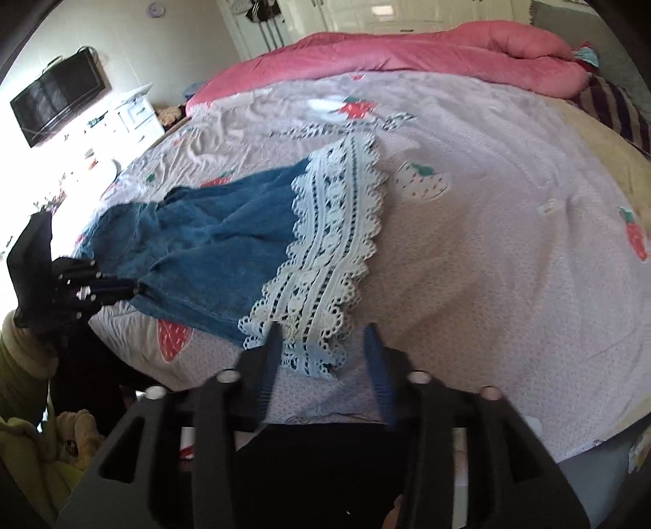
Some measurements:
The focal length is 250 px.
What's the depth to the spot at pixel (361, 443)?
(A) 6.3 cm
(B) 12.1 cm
B
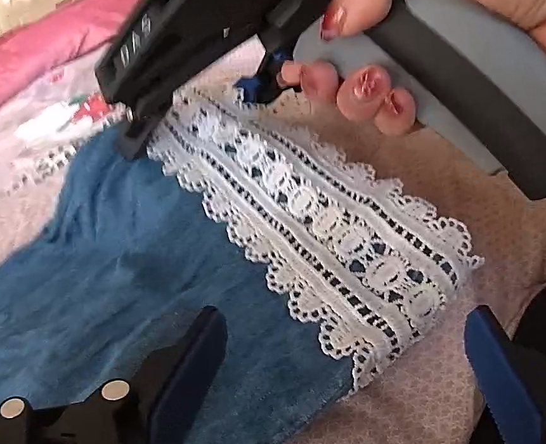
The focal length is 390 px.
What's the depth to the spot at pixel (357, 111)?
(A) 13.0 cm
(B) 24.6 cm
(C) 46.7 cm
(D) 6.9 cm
A
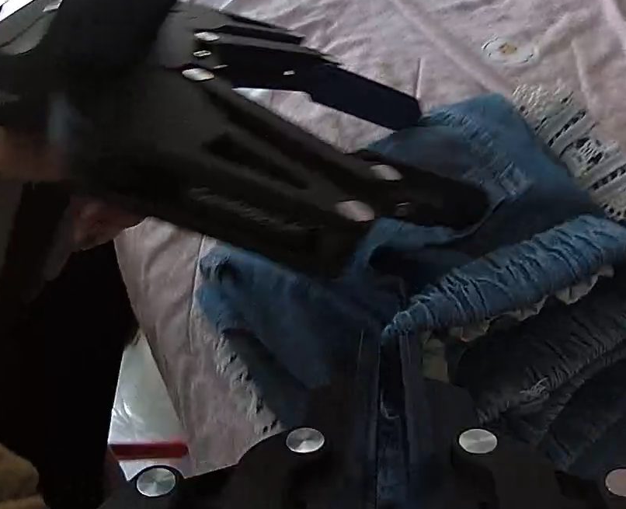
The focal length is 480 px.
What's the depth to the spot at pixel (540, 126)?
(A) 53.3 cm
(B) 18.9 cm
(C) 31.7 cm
B
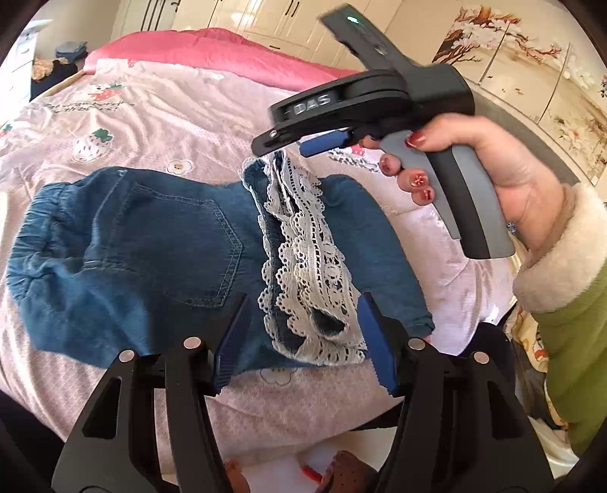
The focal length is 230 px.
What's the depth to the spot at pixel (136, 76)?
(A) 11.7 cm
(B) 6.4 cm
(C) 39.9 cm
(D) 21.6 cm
C
